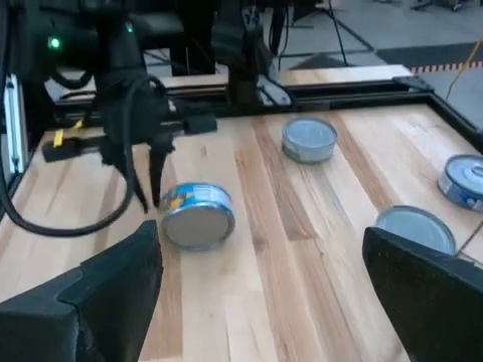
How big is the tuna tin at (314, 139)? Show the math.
Physical span ≈ 8.2 cm
Edge pixels: (282, 139), (335, 139)
Span in pixels = 335 − 282 = 53 px
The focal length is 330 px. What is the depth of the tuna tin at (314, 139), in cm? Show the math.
Depth = focal length × physical span / span in pixels = 330 × 8.2 / 53 = 51.1 cm
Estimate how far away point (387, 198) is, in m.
0.462
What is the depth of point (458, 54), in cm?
302.3
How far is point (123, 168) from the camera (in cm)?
35.6
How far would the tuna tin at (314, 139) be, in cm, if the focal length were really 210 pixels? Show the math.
Depth = focal length × physical span / span in pixels = 210 × 8.2 / 53 = 32.5 cm
